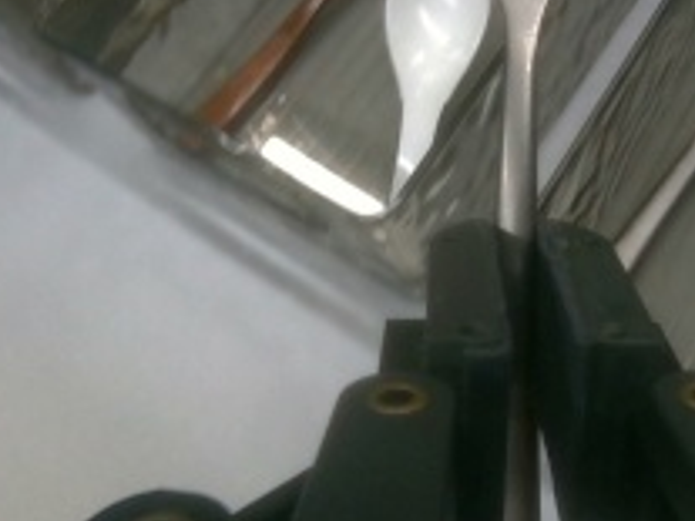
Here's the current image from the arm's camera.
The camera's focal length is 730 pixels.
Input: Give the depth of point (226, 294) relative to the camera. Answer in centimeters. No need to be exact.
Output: 29 centimeters.
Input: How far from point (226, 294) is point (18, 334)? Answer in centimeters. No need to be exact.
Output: 9 centimeters.
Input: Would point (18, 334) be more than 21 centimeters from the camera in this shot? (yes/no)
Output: Yes.
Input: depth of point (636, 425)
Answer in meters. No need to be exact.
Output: 0.07 meters.
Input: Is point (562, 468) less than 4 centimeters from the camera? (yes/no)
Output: No.
